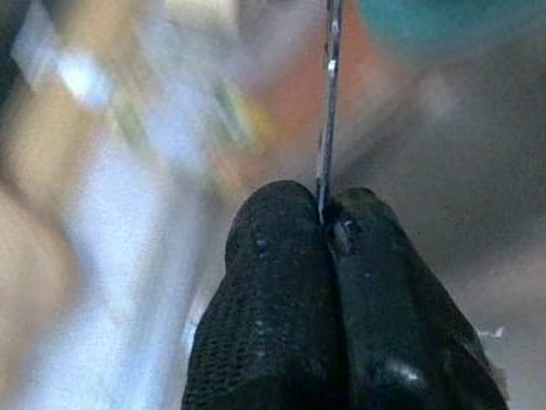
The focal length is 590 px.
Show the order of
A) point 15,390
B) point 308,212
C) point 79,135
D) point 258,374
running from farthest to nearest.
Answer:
point 79,135
point 15,390
point 308,212
point 258,374

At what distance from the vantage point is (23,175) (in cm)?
49.0

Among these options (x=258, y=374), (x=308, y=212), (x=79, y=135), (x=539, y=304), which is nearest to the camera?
(x=258, y=374)

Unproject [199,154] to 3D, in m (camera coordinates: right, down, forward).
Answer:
(-0.055, -0.038, 0.436)

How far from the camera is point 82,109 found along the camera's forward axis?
53.4 centimetres

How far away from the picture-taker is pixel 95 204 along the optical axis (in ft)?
1.653

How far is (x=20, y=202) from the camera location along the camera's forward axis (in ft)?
1.519

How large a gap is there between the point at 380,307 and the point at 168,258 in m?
0.435

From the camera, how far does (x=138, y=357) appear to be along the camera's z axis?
0.451 meters

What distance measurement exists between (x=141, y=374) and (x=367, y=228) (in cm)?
40.0

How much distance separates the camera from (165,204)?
0.527 meters

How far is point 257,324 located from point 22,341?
0.421 m

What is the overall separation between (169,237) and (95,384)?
12.9 cm

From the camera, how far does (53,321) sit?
0.454 meters

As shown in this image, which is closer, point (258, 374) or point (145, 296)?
point (258, 374)

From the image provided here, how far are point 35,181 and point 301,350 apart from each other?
0.478 meters

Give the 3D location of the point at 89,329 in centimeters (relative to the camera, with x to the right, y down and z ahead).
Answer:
(-14.5, 9.8, 46.4)

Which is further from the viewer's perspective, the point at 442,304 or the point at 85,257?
the point at 85,257

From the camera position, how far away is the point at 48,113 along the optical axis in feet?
1.717

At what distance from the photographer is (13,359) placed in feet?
1.398

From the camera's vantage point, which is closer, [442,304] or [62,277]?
[442,304]

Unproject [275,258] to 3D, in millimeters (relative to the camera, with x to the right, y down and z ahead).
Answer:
(0, 7, 73)

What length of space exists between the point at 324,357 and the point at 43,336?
1.421ft
